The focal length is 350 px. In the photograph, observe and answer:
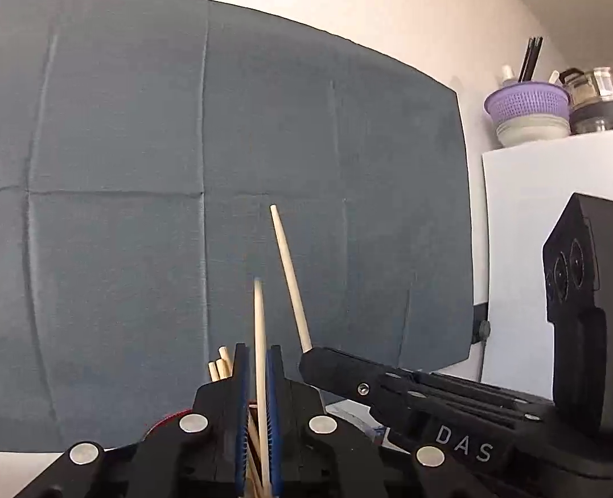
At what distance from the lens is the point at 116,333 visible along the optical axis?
0.34 m

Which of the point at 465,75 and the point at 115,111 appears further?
the point at 465,75

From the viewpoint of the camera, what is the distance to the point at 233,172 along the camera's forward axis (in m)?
0.42

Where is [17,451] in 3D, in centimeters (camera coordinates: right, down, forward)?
(-33.2, 24.0, 25.3)

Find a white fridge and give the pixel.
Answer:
(579,171)

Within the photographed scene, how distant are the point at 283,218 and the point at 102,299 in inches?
9.64

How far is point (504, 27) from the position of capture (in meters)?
1.04

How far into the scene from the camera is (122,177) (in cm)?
34.4

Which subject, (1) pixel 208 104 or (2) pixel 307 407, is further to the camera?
(1) pixel 208 104

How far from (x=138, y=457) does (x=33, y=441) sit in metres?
0.39

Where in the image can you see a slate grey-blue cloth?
(142,210)

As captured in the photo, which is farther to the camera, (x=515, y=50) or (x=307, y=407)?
(x=515, y=50)

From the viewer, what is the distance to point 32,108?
283 millimetres

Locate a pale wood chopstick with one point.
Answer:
(260, 353)

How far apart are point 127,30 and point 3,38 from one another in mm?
170

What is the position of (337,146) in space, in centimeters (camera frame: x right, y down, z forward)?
(5.0, -15.4, 51.4)

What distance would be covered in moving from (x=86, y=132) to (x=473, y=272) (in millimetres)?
761

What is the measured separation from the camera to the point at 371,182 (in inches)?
21.60

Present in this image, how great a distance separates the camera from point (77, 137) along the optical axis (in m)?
0.32

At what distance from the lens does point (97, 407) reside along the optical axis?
0.32m

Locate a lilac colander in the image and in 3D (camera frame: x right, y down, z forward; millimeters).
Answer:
(526, 103), at (496, -320, 615)
